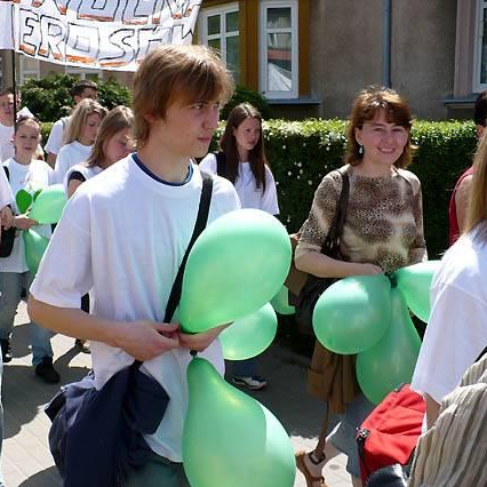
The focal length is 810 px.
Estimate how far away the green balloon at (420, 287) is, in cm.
319.3
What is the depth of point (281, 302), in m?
4.867
